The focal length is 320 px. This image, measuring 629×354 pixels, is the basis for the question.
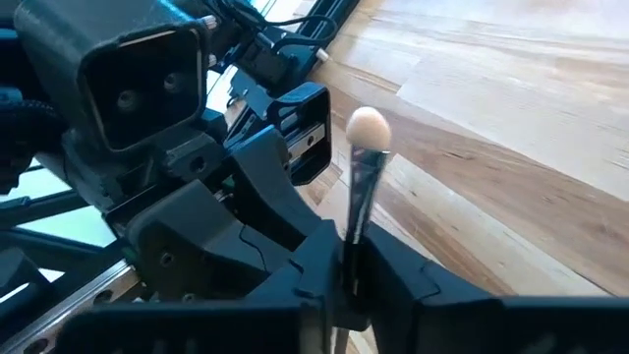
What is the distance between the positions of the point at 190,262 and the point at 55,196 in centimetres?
37.2

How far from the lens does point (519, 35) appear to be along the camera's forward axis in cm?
24.0

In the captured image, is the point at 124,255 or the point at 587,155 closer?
the point at 124,255

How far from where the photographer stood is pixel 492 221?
0.201 metres

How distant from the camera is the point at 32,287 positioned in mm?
102

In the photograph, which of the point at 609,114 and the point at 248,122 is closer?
the point at 609,114

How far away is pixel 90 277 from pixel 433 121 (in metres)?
0.247

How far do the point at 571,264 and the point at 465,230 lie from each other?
2.30 inches

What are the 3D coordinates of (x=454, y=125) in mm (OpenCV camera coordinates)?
(105, -41, 249)

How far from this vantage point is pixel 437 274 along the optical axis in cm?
6.8

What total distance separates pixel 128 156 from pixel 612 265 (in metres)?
0.225

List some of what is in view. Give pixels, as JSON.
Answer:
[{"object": "white-tipped brush", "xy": [366, 168]}]

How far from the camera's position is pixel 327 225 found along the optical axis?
3.91 inches

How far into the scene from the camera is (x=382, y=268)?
7.9 centimetres

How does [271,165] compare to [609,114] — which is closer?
[271,165]

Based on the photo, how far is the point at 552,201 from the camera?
183 millimetres

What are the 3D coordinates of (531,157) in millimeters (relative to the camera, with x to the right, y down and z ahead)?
(134, -13, 200)

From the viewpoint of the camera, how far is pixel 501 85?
0.235 m
